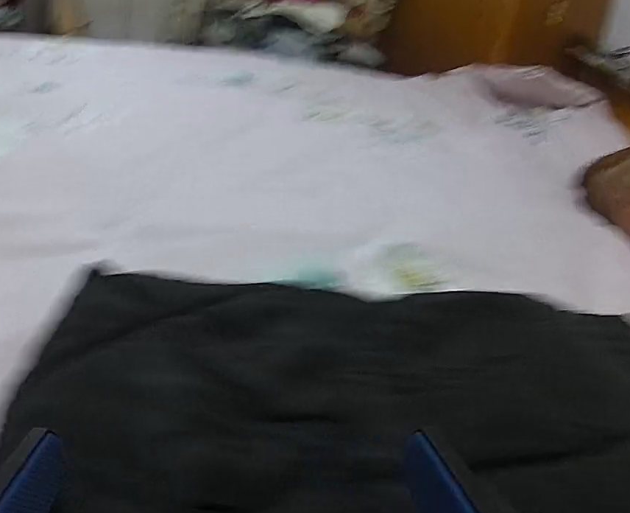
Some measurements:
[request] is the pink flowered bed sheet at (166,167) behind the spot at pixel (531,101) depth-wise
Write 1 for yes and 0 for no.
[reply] 0
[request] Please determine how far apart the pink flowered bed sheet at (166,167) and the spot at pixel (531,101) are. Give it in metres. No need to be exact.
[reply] About 1.15 meters
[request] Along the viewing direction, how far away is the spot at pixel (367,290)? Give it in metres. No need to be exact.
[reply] About 0.38 meters
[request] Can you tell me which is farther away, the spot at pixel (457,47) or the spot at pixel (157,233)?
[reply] The spot at pixel (457,47)
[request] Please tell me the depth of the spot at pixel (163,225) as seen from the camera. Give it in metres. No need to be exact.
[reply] About 0.37 meters
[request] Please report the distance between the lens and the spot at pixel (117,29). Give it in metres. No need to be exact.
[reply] About 1.60 meters
